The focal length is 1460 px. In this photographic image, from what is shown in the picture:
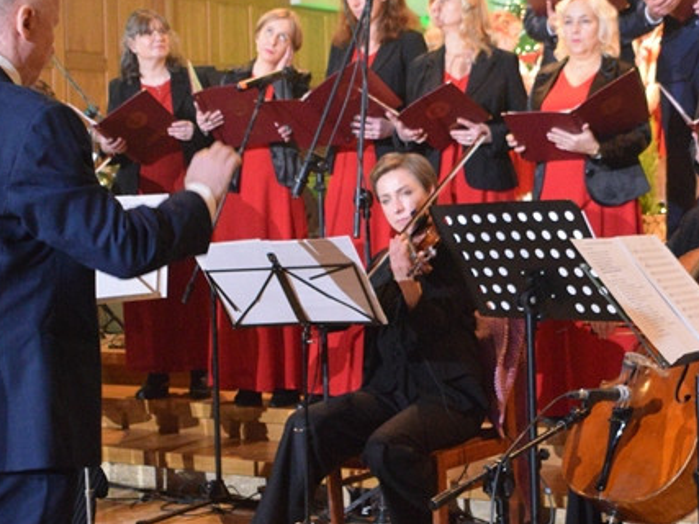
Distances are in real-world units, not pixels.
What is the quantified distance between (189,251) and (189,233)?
0.04 metres

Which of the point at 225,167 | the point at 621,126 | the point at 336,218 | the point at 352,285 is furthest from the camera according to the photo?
the point at 336,218

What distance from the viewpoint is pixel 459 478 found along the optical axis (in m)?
4.98

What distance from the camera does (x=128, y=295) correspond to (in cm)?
437

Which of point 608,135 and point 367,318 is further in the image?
point 608,135

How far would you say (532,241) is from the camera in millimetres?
3377

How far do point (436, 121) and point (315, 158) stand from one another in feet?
1.88

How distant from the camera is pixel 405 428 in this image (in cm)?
466

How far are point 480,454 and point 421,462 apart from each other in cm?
29

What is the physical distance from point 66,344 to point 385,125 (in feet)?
10.6

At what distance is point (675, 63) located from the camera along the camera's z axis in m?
6.11

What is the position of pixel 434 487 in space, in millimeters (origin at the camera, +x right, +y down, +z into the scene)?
(274, 720, 4710)

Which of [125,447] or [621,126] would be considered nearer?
[621,126]

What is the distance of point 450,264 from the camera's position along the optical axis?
490 centimetres

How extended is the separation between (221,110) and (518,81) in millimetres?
1253

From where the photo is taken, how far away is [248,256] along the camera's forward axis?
4365 mm

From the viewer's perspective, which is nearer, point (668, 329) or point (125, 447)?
point (668, 329)

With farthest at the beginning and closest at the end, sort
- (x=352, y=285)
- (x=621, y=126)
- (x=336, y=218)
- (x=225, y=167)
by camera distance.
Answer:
(x=336, y=218), (x=621, y=126), (x=352, y=285), (x=225, y=167)

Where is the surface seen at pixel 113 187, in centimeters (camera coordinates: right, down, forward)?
(-111, -36, 709)

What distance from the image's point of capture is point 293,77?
6.40 meters

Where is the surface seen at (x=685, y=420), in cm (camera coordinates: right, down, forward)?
(86, 41, 372)

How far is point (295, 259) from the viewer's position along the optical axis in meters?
4.26

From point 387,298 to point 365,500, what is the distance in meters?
1.10
